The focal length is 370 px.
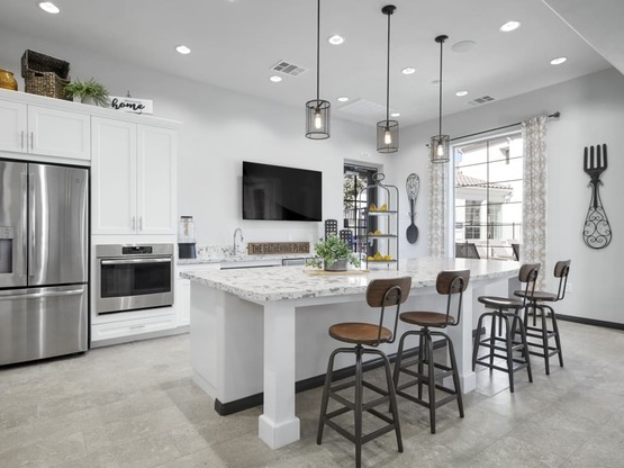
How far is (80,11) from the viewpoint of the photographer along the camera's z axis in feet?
11.3

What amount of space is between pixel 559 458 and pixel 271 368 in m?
1.59

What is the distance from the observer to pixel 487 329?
4545 millimetres

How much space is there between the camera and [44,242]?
334cm

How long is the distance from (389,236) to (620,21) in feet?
7.74

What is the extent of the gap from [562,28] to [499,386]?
3.55 meters

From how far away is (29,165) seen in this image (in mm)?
3271

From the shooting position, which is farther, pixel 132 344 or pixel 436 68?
pixel 436 68

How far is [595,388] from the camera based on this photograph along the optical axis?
286 cm

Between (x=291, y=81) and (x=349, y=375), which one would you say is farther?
(x=291, y=81)

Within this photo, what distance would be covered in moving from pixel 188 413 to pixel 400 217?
5.72 metres

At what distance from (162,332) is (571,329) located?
4.98 m

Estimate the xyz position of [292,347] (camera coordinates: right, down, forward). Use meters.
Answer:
(-0.11, 0.63, 2.05)

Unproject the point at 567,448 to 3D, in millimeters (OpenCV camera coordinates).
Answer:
(1407, 1182, 2058)

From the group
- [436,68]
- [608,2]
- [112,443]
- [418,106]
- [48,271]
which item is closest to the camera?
[112,443]

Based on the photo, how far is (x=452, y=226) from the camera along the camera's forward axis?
262 inches

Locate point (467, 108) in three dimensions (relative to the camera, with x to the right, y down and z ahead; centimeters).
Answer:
(258, -209, 618)

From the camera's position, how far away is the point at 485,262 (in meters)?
3.99

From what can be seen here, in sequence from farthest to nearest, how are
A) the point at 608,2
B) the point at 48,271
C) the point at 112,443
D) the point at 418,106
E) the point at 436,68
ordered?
the point at 418,106
the point at 436,68
the point at 48,271
the point at 608,2
the point at 112,443

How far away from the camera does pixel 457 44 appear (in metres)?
4.09

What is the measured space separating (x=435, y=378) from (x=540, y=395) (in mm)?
994

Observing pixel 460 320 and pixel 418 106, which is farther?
pixel 418 106

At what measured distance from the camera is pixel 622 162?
464 cm
